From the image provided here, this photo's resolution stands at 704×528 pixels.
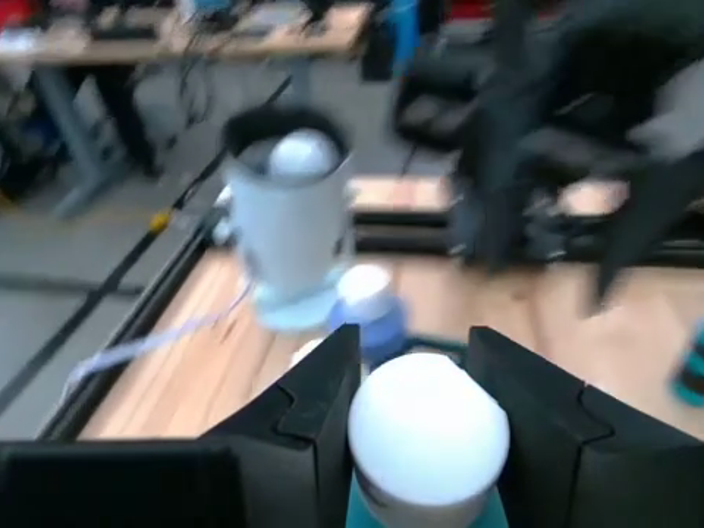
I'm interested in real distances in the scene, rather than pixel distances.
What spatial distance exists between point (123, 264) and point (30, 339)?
0.461 meters

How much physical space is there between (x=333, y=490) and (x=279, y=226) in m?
0.323

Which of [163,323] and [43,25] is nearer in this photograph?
[163,323]

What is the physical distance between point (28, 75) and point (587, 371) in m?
2.916

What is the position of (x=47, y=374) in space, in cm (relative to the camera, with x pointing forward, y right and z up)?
(164.2, -103.1, -37.6)

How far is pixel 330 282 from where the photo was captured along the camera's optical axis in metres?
0.476

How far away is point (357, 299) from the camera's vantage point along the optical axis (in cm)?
27.1

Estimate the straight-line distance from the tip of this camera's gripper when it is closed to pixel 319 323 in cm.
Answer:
37.5

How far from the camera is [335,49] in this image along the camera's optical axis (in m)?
1.672

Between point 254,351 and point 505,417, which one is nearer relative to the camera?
point 505,417

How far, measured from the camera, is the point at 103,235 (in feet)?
7.499

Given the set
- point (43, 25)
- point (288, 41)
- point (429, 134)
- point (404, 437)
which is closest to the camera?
point (404, 437)

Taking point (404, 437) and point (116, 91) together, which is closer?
point (404, 437)

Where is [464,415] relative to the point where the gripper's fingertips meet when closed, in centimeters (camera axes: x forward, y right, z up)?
(-3.2, 0.3, -0.5)

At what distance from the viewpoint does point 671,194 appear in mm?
200

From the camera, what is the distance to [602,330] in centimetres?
44.4

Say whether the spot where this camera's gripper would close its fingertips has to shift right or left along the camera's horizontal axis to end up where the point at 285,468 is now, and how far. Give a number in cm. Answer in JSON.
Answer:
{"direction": "left", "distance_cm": 2.2}

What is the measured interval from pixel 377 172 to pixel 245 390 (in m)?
2.160

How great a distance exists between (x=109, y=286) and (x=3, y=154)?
1.215 metres

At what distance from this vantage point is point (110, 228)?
7.635 feet

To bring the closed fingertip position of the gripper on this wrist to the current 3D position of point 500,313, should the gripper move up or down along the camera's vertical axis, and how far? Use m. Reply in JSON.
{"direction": "down", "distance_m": 0.030}

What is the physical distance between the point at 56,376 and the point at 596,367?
1.746 m

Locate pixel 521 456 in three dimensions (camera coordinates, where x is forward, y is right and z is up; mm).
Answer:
(74, 27, -31)

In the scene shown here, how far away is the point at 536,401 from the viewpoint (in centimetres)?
6.9

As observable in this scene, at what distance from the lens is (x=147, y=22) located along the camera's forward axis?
1819 millimetres

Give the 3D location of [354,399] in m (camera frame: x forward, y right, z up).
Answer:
(0.087, 0.000, -0.025)

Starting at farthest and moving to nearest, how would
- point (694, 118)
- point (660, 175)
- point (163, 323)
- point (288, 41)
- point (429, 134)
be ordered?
1. point (694, 118)
2. point (288, 41)
3. point (163, 323)
4. point (429, 134)
5. point (660, 175)
